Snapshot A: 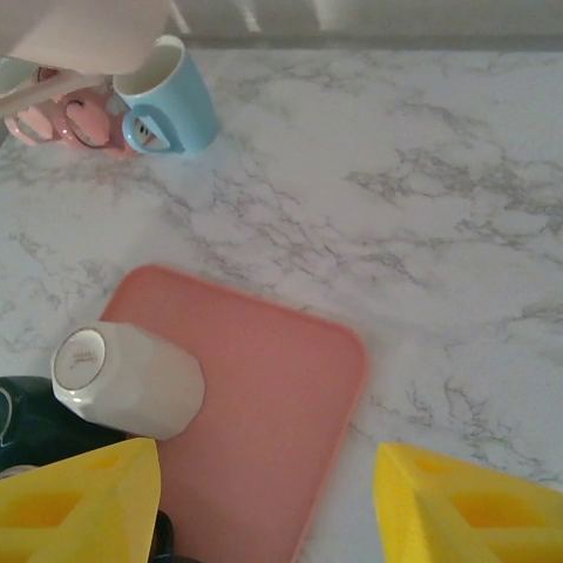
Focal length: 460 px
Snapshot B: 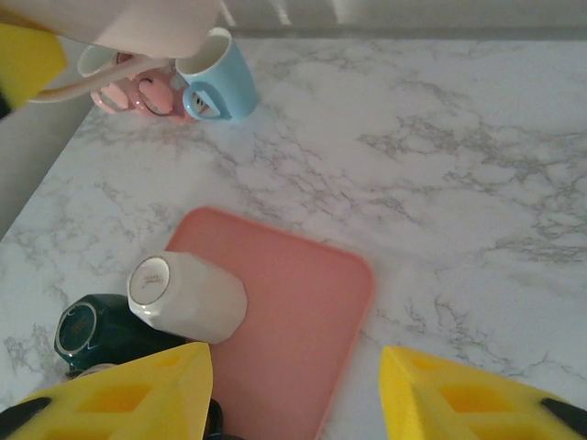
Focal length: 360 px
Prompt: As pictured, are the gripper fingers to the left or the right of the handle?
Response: right

